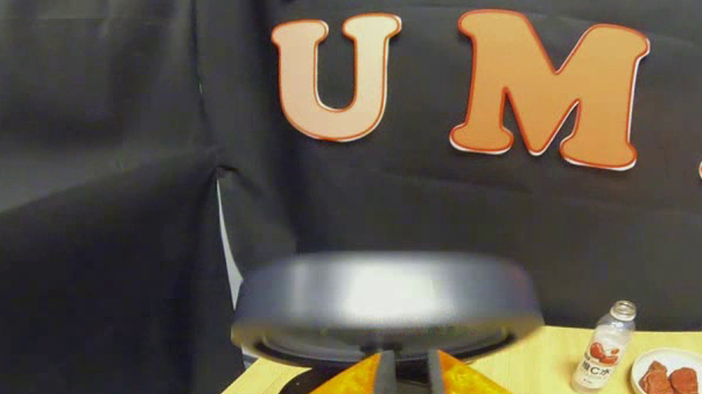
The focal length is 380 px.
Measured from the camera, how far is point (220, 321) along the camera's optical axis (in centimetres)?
113.4

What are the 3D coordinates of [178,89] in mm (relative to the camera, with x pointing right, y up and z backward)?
(-463, 318, -877)

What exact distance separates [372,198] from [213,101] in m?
0.567

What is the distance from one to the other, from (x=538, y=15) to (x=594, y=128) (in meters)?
0.250

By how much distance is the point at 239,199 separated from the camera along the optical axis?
1.070 meters

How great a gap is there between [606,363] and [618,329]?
0.065 metres

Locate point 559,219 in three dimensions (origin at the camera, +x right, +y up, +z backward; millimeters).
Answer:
(377, -47, -600)

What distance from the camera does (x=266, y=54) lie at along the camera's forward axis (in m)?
0.883

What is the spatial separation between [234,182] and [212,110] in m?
0.245

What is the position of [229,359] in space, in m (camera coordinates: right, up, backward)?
(-0.468, -0.666, -1.200)

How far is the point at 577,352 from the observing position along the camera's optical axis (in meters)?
0.526

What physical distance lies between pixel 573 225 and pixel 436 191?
27.5cm

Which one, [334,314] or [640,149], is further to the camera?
[640,149]

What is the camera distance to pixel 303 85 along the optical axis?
0.829 m

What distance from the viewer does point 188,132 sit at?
92.1cm

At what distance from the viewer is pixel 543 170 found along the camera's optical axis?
59.2 centimetres

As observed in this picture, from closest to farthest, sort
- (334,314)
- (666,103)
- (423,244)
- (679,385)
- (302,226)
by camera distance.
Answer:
(334,314) → (679,385) → (666,103) → (423,244) → (302,226)

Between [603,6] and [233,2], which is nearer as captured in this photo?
[603,6]

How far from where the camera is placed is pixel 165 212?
86.7cm

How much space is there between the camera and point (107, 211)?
2.275ft

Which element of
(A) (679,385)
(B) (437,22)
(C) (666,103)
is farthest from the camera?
(B) (437,22)

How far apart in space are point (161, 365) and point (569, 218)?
115.8cm

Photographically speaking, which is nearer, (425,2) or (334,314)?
(334,314)
